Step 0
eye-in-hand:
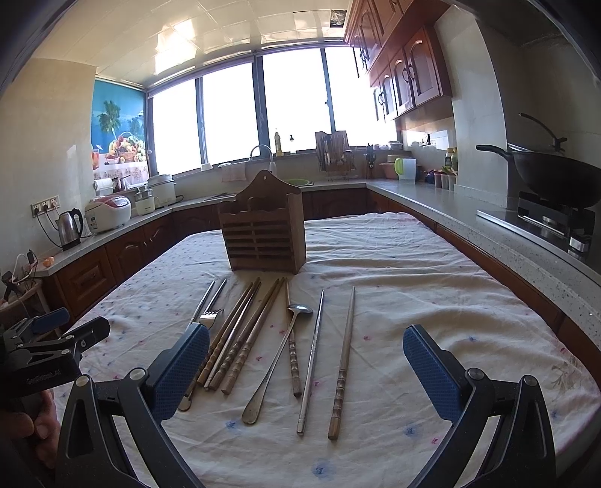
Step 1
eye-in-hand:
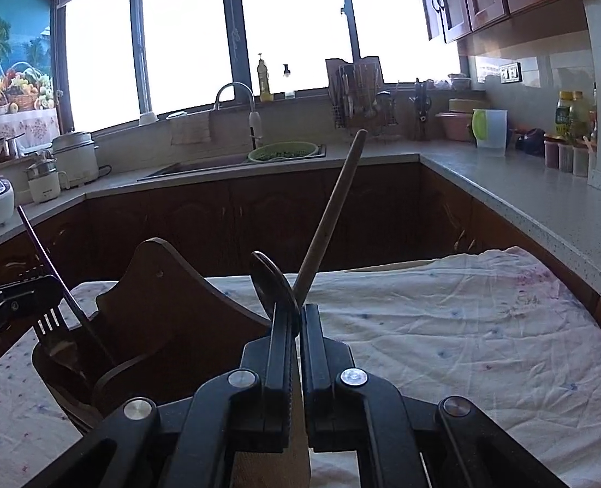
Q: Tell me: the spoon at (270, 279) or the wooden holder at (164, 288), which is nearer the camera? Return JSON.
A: {"result": "spoon"}
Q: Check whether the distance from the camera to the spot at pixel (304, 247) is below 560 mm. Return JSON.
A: {"result": false}
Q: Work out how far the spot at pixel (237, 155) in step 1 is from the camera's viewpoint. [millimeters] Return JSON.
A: {"result_mm": 1633}
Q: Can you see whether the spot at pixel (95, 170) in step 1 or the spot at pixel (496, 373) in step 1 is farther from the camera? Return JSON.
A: {"result": "spot at pixel (95, 170) in step 1"}
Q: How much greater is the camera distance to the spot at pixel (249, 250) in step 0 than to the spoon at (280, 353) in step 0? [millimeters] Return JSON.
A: {"result_mm": 194}
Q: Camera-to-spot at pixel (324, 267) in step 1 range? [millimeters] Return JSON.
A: {"result_mm": 1346}
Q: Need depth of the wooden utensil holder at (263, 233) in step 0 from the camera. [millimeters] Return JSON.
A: {"result_mm": 401}
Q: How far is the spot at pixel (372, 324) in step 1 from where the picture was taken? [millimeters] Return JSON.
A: {"result_mm": 371}
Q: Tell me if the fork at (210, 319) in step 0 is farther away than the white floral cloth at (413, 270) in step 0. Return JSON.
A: {"result": false}
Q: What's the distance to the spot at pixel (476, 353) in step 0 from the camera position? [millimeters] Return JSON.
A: {"result_mm": 177}
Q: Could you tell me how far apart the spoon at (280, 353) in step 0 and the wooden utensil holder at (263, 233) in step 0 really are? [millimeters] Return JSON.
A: {"result_mm": 228}
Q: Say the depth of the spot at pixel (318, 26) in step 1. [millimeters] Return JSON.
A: {"result_mm": 1624}
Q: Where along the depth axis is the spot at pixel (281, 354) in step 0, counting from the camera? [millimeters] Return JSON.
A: {"result_mm": 231}
